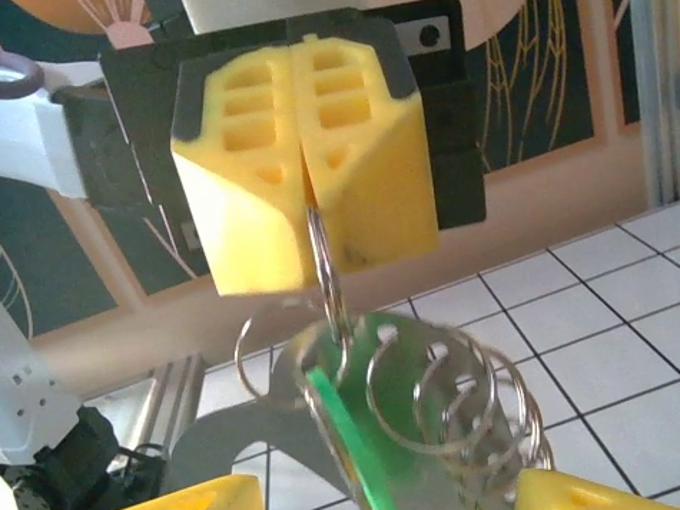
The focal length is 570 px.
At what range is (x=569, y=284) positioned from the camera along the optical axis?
0.67 metres

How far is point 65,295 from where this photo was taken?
0.79m

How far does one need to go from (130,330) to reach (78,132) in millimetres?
596

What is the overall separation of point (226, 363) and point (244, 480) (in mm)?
722

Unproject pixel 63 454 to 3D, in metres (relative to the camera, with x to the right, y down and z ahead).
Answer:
(-0.231, 0.167, 0.474)

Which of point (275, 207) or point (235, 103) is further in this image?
point (235, 103)

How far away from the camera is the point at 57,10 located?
0.66 meters

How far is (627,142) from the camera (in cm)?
77.5

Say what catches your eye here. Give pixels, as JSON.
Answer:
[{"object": "thin keyring", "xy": [325, 271]}, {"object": "green-headed key", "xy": [362, 446]}]

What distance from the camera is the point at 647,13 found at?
69.7cm

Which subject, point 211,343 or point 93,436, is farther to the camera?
point 211,343

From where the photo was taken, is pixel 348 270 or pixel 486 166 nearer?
pixel 348 270

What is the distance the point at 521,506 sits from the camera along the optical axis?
85mm

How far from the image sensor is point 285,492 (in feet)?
1.74

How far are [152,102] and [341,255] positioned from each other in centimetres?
9.0

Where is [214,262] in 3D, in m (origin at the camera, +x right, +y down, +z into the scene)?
(-0.026, 0.002, 0.118)

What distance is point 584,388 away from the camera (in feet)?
1.68

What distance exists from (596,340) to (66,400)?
506 mm
